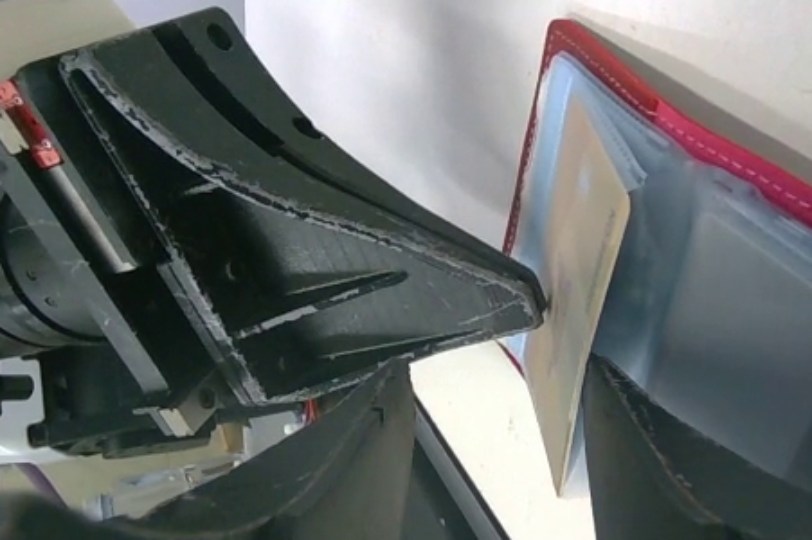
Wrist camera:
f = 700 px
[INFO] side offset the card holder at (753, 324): Right: 4.6 centimetres
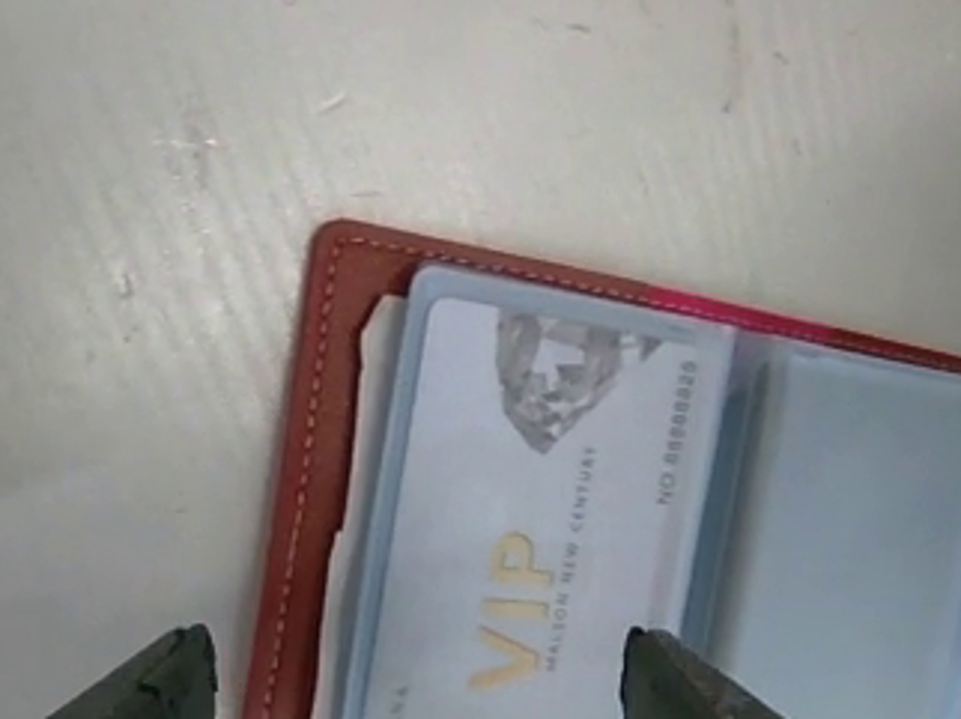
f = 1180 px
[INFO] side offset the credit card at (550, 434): Right: 2.2 centimetres
